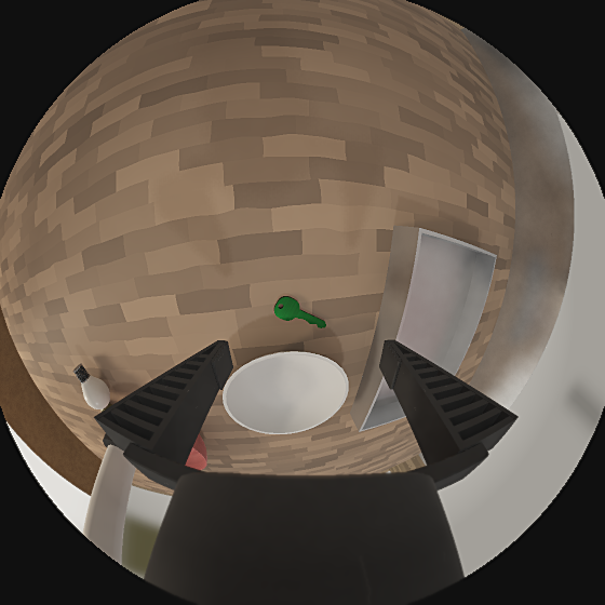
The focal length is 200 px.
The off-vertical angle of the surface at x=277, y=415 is 51°.
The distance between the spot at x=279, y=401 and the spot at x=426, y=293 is 18.4 cm.
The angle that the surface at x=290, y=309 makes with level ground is 0°.
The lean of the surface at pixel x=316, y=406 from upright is 47°.
